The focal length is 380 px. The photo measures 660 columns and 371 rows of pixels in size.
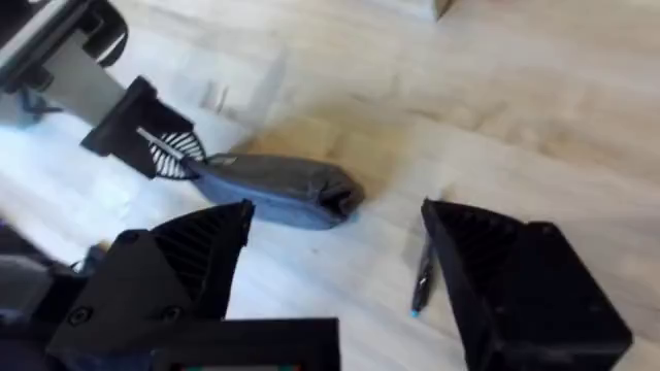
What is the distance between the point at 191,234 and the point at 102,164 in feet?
2.067

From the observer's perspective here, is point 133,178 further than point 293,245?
Yes

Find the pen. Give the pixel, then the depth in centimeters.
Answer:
[422, 278], 43.6 centimeters

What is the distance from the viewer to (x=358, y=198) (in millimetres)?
477

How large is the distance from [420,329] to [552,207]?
7.86 inches

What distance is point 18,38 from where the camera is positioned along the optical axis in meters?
0.291

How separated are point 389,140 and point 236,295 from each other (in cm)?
30.5

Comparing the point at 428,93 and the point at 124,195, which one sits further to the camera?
the point at 124,195

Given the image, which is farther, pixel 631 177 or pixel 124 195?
pixel 124 195

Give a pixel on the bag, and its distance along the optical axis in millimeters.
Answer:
[274,186], 426 millimeters

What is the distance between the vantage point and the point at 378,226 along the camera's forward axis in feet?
1.542

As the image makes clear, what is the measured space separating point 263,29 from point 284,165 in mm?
239

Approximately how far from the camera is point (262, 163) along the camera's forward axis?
0.481m

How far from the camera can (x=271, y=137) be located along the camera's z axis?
543 millimetres

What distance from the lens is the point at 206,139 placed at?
23.12 inches

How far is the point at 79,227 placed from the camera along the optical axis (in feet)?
2.218

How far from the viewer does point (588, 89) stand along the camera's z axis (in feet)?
1.365

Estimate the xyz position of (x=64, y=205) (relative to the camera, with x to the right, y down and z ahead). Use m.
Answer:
(-0.499, 0.047, 0.696)

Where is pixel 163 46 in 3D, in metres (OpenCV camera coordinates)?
(-0.294, -0.230, 0.649)
